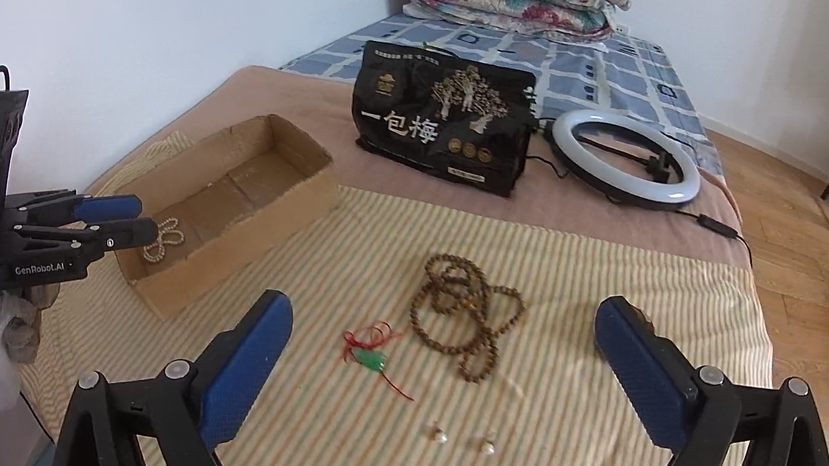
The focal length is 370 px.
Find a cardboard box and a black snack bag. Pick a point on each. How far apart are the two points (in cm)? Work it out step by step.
Cardboard box: at (260, 180), depth ≈ 43.5 cm
Black snack bag: at (452, 118), depth ≈ 44.1 cm
Gap across the image ≈ 25.9 cm
Depth gap = 44.1 - 43.5 = 0.6 cm
Straight-line distance = sqrt(gap across the image^2 + depth gap^2) = sqrt(25.9^2 + 0.6^2) = 25.9 cm
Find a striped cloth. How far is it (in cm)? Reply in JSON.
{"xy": [574, 462], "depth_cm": 20.8}
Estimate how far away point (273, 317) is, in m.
0.09
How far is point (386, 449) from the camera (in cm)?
21.9
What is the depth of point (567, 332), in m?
0.30
